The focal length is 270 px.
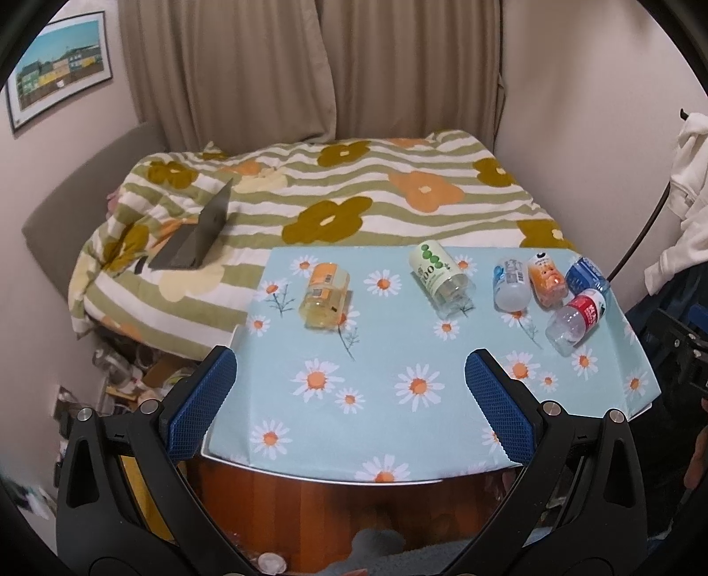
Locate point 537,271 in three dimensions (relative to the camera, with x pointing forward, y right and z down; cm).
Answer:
(39.0, 31.6, 0.1)

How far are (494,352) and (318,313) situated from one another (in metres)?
0.260

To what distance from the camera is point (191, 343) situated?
72.3cm

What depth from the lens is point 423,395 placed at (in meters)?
0.314

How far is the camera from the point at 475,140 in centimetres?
122.9

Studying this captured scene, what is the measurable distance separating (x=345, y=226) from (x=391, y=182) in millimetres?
288

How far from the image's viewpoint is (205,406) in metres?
0.079

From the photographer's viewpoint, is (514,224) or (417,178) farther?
(417,178)

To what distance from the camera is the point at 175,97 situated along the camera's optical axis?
43.76 inches

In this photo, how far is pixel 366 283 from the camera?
0.451 metres

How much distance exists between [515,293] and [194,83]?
181.3 centimetres

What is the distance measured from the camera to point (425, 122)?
1461 mm

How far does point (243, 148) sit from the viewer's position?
1.495m

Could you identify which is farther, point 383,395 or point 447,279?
point 447,279

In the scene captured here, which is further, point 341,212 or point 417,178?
point 417,178

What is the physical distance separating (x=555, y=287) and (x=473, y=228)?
1.269 feet

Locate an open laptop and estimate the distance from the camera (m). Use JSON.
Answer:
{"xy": [199, 239], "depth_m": 0.724}

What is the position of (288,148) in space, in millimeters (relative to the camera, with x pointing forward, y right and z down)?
(1338, -343, -657)

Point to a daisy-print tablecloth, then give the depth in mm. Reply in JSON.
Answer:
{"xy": [390, 399], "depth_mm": 314}

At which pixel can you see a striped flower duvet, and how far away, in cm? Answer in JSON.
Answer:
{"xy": [354, 195], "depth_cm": 94.0}
